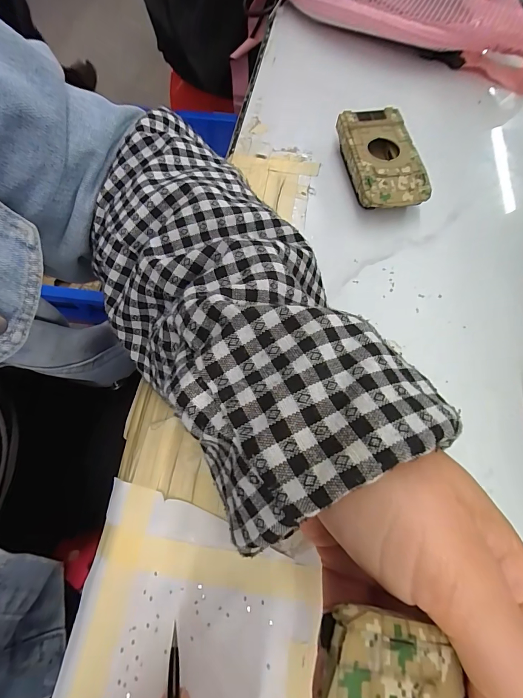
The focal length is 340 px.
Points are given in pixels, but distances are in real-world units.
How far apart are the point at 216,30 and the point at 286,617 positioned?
2.624 ft

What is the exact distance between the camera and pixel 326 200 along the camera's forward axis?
0.27 m

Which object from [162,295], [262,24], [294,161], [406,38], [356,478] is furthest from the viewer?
[262,24]

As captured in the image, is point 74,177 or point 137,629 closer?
point 137,629

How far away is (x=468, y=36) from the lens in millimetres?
317

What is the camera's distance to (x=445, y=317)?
23.9 centimetres

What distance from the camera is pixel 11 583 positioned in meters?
0.23

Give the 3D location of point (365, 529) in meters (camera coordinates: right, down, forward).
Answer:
(0.028, 0.049, 0.099)

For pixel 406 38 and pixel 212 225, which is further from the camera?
pixel 406 38

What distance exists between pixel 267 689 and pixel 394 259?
25.6 centimetres

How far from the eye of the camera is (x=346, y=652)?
8.4 cm

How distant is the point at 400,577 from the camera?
0.314ft

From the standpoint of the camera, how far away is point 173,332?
146 millimetres

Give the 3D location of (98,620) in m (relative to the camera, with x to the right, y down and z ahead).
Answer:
(-0.079, 0.130, 0.167)

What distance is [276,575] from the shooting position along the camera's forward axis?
0.18 metres

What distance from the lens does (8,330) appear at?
0.17 meters

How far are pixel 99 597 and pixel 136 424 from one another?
8.4 cm

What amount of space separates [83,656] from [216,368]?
0.527ft

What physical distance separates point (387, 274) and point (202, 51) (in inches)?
26.10

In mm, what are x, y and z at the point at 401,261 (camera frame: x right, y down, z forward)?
(101, -65, 254)

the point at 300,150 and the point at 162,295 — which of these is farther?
the point at 300,150

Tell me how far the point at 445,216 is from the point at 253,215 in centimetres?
18.0

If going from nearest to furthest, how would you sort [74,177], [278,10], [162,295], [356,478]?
[356,478]
[162,295]
[74,177]
[278,10]
